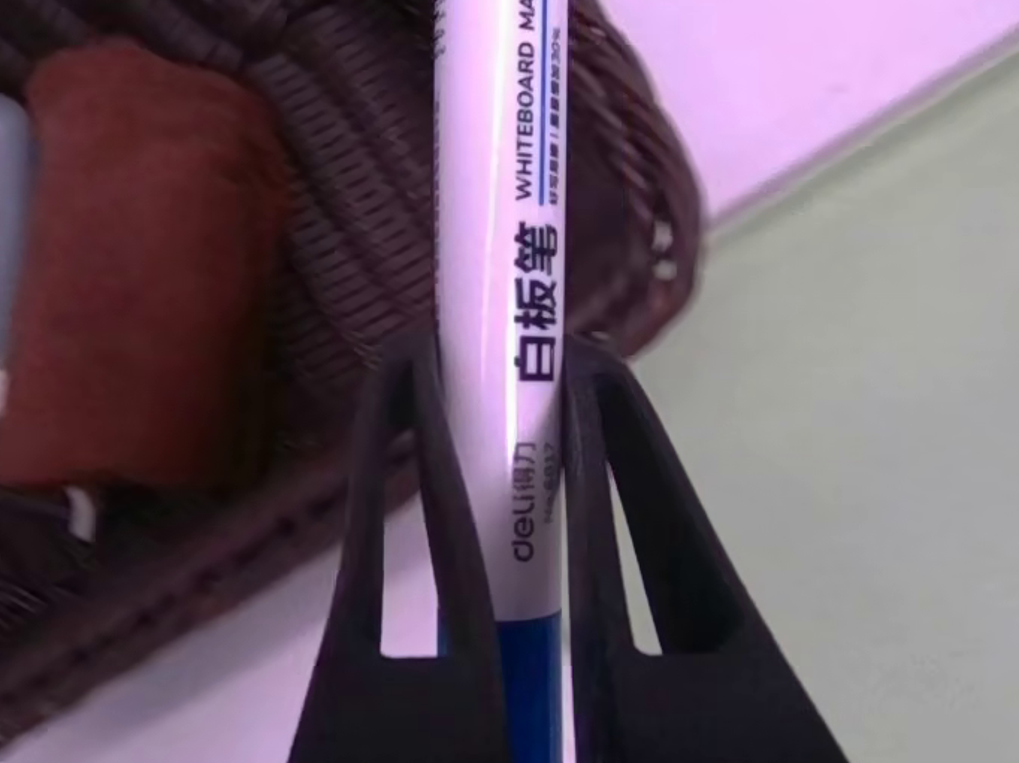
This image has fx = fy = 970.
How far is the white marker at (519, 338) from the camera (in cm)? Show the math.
True size ≈ 1.5 cm
Edge pixels: (438, 339), (564, 338)
Size in the image = √((564 − 438)² + (339 − 338)²) = 126 px
Depth = focal length × true size / size in the image = 970 × 1.5 / 126 = 11.5 cm
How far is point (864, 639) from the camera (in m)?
0.281
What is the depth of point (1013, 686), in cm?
26.8
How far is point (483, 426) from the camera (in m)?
0.116
